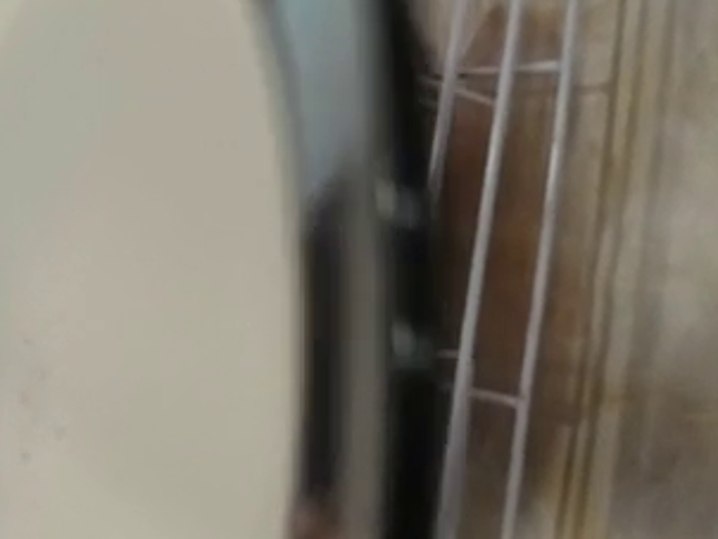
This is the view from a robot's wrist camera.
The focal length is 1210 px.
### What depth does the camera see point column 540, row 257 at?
41.1 centimetres

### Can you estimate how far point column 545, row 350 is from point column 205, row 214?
28.6 centimetres

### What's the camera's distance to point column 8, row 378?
18.5 centimetres

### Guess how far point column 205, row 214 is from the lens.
13.3 centimetres

